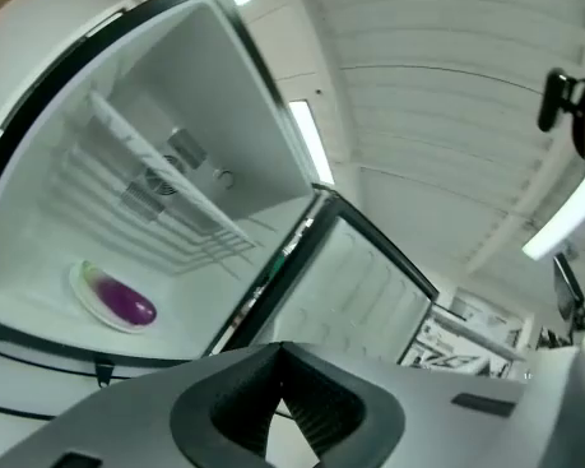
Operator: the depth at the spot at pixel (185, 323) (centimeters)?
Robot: 35.1 centimeters.
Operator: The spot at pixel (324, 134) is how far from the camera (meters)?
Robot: 2.380 meters.
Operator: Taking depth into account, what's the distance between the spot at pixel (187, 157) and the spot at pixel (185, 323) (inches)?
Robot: 14.2 inches.
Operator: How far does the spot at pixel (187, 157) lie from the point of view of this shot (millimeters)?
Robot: 368 millimeters.
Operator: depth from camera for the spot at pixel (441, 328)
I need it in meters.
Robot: 2.023 meters.
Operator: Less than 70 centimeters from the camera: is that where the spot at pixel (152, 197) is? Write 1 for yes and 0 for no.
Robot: 1
